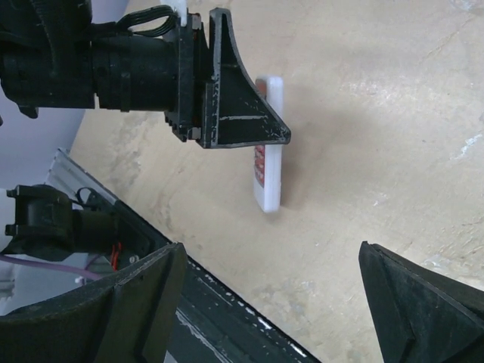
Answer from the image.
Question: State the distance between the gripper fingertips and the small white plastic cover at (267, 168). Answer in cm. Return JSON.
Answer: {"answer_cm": 18.2}

